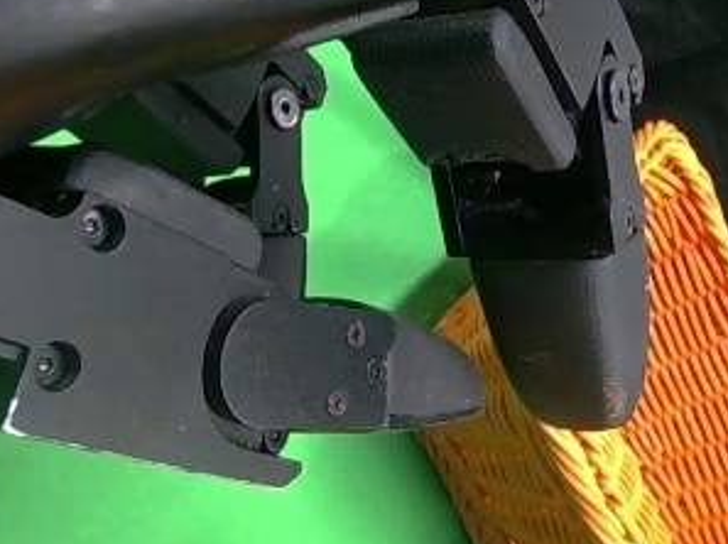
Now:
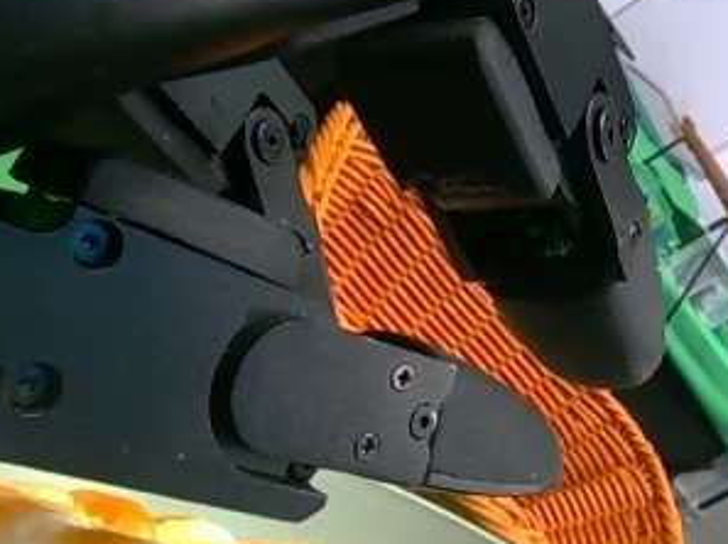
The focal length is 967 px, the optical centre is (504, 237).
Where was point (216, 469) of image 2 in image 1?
on the gripper
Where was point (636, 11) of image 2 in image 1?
out of view
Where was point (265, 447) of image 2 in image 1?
on the gripper
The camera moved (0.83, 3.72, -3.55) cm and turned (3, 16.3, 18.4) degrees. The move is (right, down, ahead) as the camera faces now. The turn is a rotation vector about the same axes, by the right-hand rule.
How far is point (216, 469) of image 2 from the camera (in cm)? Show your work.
In image 1: it moves with the camera, so can't triangulate
Depth by eye ≈ 9.9 cm
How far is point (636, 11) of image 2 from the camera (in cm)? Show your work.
In image 1: out of view, so can't triangulate
Depth by eye ≈ 200.0 cm
